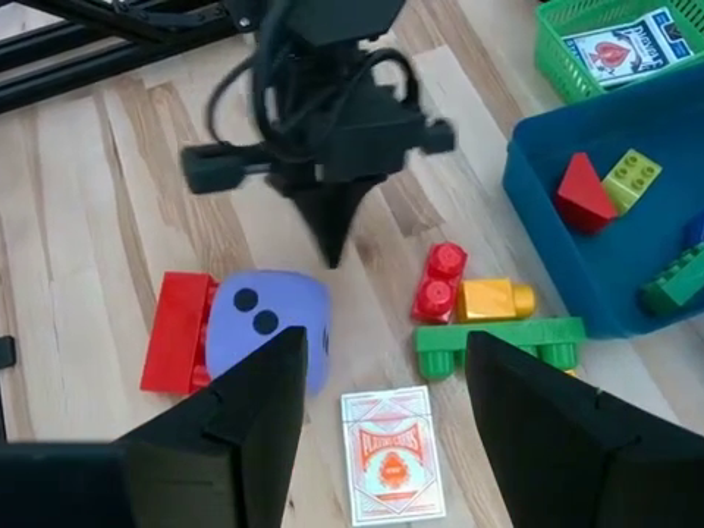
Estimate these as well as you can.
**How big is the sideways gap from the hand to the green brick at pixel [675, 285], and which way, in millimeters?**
Right: 247mm

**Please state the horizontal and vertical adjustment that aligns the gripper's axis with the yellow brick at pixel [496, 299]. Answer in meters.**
Right: 0.109m; down: 0.098m

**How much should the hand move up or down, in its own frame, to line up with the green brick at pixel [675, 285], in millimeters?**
Down: 86mm

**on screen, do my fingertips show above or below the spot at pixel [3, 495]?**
Above

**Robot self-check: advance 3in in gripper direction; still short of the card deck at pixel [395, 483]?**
Yes

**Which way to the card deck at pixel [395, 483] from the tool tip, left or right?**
Right

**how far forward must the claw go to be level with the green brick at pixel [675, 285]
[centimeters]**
24.1cm

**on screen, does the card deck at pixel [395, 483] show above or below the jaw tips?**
Below

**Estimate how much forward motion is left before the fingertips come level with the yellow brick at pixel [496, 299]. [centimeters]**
24.1cm

